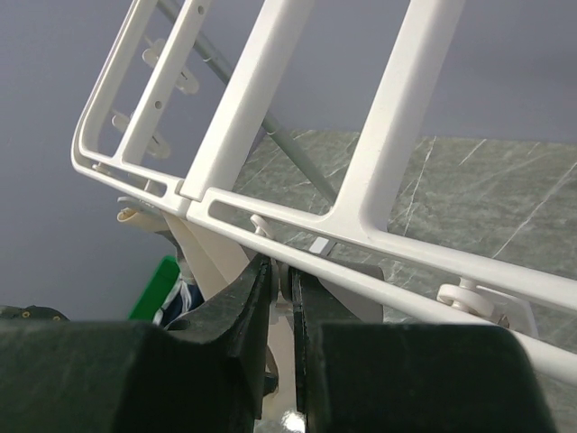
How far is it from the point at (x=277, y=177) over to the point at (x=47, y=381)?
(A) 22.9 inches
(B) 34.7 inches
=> B
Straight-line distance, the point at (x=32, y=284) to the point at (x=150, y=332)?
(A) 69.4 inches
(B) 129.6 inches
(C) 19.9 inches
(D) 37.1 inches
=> D
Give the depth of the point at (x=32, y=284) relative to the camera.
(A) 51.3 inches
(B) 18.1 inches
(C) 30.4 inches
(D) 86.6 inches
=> C
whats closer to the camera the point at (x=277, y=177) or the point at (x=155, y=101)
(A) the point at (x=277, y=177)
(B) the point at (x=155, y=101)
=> B
